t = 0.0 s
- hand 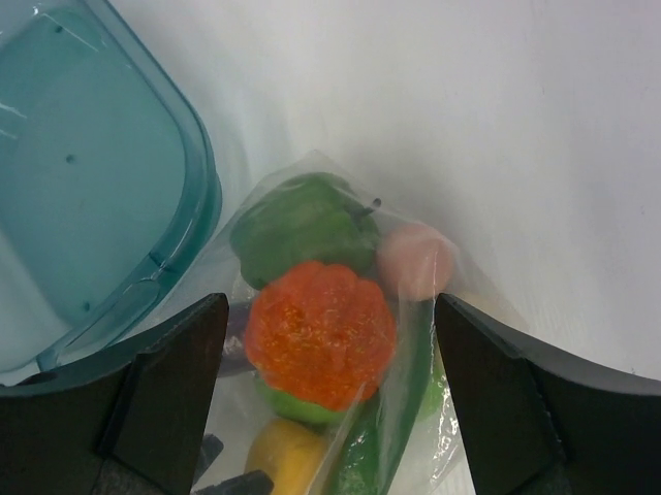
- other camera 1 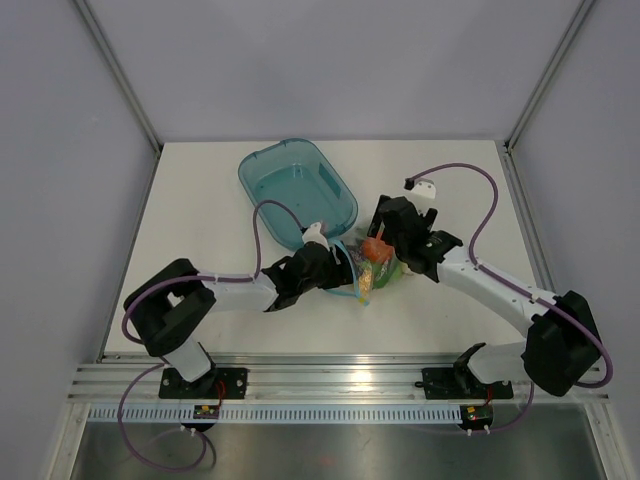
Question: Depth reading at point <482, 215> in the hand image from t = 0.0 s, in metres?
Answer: Roughly 0.287 m.

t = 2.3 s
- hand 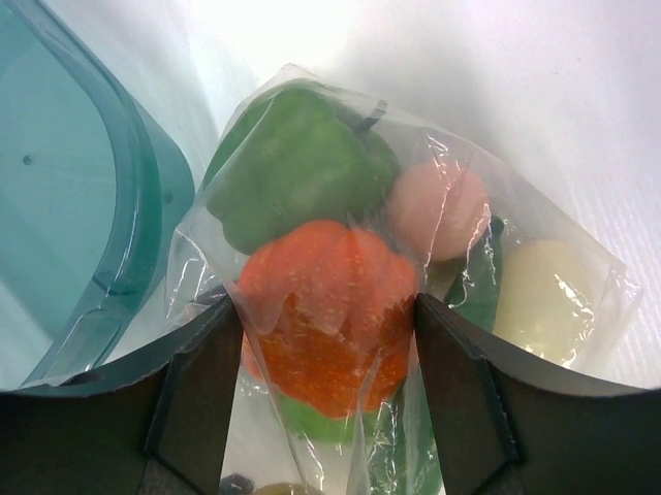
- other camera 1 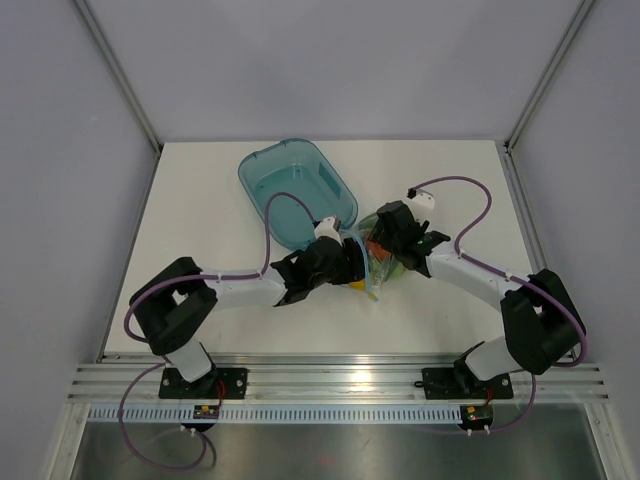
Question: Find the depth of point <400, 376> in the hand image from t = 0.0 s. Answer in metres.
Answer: Point <400, 376> in the hand image from t = 0.0 s sits about 0.217 m away.

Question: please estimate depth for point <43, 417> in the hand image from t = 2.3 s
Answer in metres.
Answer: Estimated at 0.047 m.

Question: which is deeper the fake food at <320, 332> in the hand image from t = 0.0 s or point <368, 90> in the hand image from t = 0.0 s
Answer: Point <368, 90> in the hand image from t = 0.0 s is deeper.

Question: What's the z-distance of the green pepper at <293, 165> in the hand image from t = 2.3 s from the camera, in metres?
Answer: 0.151 m or so.

